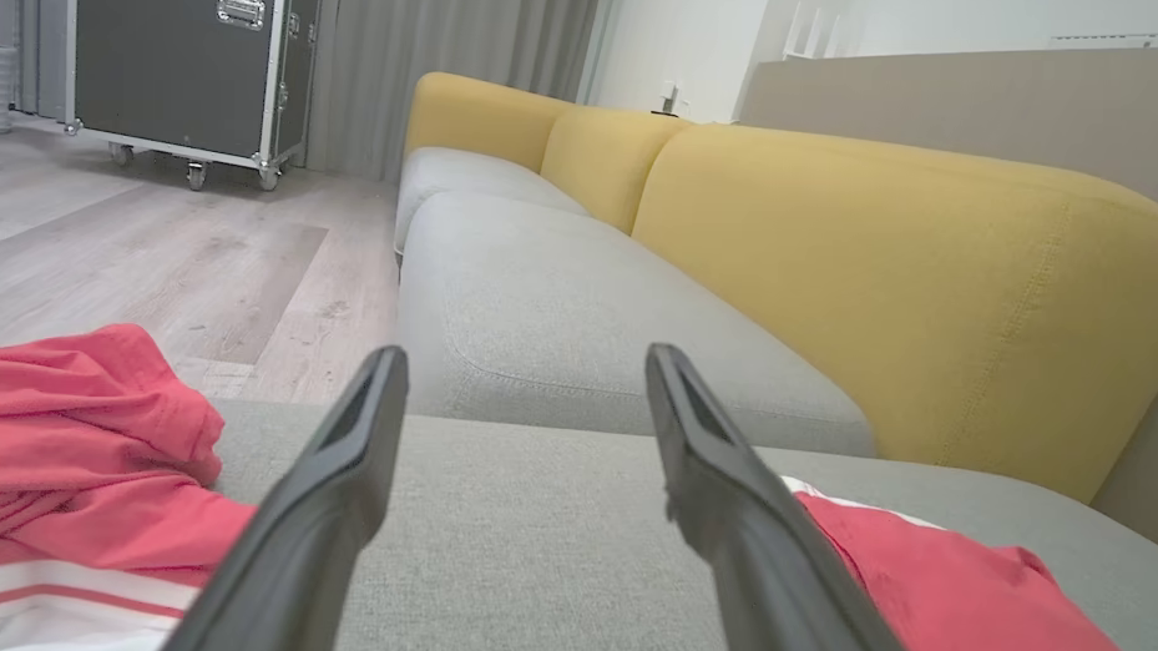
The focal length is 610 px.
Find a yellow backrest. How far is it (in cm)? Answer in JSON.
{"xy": [979, 284], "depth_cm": 70.7}
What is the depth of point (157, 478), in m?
0.249
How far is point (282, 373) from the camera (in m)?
1.192
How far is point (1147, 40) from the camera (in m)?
0.866
